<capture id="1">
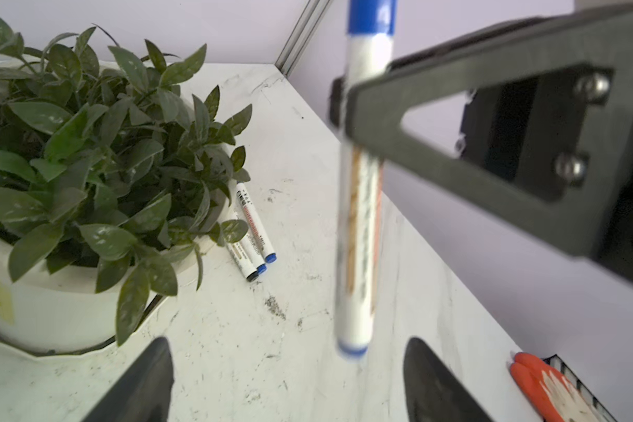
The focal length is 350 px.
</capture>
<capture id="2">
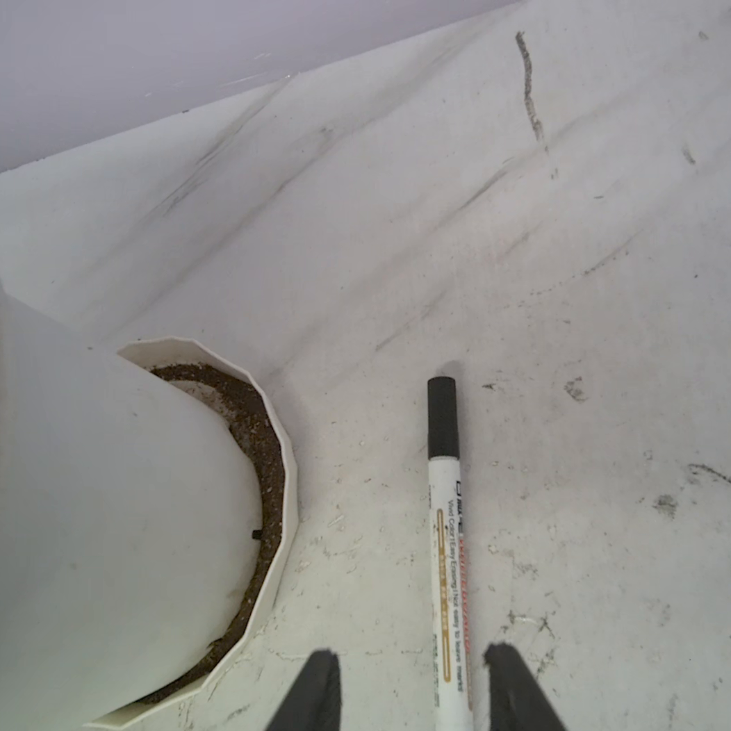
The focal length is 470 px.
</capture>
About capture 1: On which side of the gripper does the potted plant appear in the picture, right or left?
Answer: Left.
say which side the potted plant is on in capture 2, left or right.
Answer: Left.
